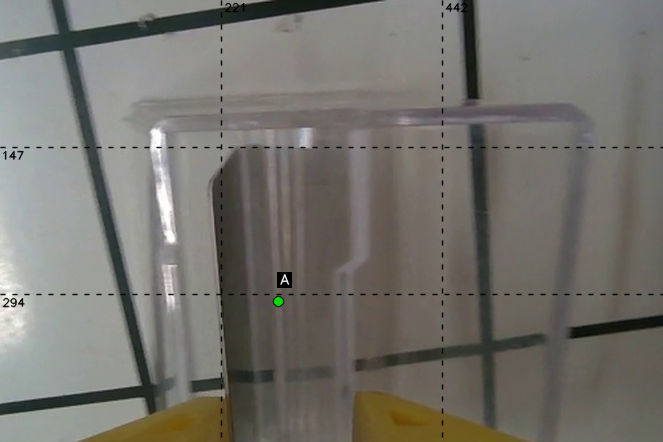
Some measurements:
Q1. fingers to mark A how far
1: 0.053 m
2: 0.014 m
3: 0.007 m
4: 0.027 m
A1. 1

